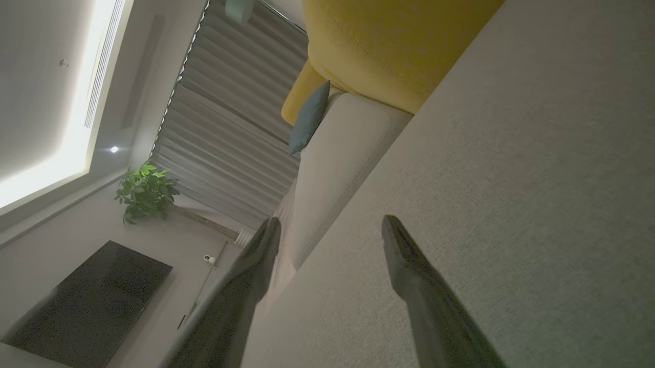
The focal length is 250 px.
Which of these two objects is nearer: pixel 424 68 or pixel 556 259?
pixel 556 259

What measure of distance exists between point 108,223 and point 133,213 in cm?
27.7

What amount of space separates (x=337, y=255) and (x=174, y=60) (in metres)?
4.06

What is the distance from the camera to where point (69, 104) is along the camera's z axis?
91.22 inches

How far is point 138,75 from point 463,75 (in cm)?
404.9

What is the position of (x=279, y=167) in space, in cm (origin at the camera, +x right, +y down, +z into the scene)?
(-76.3, -58.4, 398.5)

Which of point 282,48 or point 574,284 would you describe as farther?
point 282,48

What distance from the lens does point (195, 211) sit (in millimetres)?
3871

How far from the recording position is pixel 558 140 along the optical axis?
17.2cm

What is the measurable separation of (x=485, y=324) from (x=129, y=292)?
3117 millimetres

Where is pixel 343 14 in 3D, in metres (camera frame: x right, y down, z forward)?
(0.029, -0.347, 0.451)

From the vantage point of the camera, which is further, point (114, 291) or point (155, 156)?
point (155, 156)

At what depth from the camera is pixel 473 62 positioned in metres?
0.33

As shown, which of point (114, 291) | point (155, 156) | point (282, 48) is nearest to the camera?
point (114, 291)

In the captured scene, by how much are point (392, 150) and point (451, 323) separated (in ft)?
1.30

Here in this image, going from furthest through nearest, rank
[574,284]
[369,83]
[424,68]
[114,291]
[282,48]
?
[282,48], [114,291], [369,83], [424,68], [574,284]

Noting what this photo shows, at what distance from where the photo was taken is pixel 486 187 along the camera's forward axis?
0.20 meters

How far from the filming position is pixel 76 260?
240.3 cm

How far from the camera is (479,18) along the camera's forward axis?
44.4 centimetres

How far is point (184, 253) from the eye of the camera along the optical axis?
3.21 m

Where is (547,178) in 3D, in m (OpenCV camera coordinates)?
(0.149, -0.018, 0.167)

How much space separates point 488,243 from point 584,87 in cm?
13.1

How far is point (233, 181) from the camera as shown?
4073 millimetres
